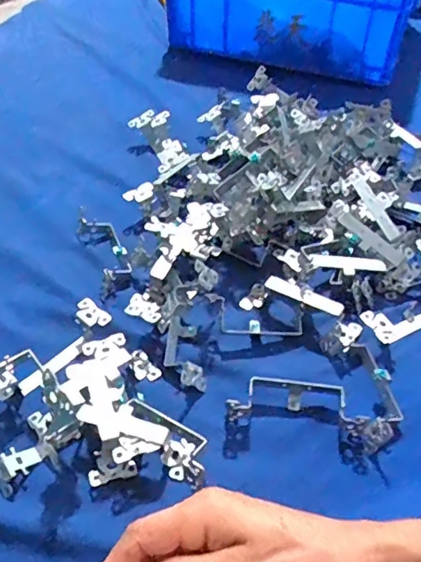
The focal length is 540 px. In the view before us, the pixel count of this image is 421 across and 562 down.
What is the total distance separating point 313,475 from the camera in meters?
0.395

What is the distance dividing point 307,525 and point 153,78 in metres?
0.632

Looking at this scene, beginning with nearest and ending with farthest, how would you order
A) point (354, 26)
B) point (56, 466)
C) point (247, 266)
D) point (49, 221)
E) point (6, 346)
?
point (56, 466) → point (6, 346) → point (247, 266) → point (49, 221) → point (354, 26)

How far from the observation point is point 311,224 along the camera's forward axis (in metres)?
0.540

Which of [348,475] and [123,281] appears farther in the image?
[123,281]

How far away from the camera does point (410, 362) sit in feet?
1.472

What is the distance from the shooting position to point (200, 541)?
0.292 metres

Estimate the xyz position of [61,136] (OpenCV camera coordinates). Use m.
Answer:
(-0.182, -0.177, 0.667)

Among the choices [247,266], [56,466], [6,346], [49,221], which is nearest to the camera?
[56,466]

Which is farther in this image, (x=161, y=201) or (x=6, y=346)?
(x=161, y=201)

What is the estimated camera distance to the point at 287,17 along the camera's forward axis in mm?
725

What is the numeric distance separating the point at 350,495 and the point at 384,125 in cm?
42.5

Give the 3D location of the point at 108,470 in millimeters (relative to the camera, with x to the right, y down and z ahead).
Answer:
(-73, 136, 385)

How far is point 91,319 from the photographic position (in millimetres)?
449

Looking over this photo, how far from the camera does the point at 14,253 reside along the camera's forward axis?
1.762ft

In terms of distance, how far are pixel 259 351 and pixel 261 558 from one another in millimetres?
200

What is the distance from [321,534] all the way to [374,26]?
2.075 feet

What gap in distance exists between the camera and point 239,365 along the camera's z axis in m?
0.449

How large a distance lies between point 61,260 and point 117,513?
0.251 m

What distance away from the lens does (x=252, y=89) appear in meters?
0.701

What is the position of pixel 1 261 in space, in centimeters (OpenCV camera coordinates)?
(-20.4, -1.9, 53.0)

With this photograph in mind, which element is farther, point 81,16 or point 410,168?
point 81,16

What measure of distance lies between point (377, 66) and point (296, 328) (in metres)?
0.458
